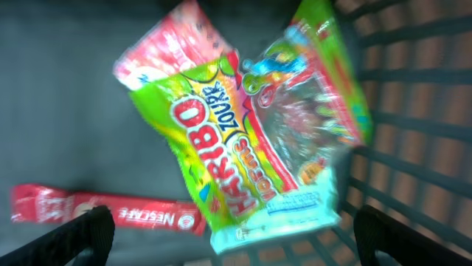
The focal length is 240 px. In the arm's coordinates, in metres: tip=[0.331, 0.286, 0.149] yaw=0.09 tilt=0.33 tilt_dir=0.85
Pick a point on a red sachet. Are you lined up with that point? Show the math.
Red sachet: at (45, 204)
Where the gripper would land: (206, 152)
Error right in the image ≈ -0.129 m
Error up in the image ≈ -0.048 m
Image right, in the arm's axes = (cos(yaw), sin(yaw)) = (cos(0.09), sin(0.09)) = (0.996, 0.090)
Image up, in the arm's axes = (-sin(yaw), cos(yaw)) = (-0.090, 0.996)
Move = error right × image right + error up × image up = -0.129 × (0.996, 0.090) + (-0.048) × (-0.090, 0.996) = (-0.124, -0.059) m
Target = tip + move = (0.331, 0.286) + (-0.124, -0.059) = (0.207, 0.227) m
Length of the move = √((-0.124)² + (-0.059)²) = 0.137 m
Lined up (within 0.02 m)? 0.137 ≥ 0.02, so no
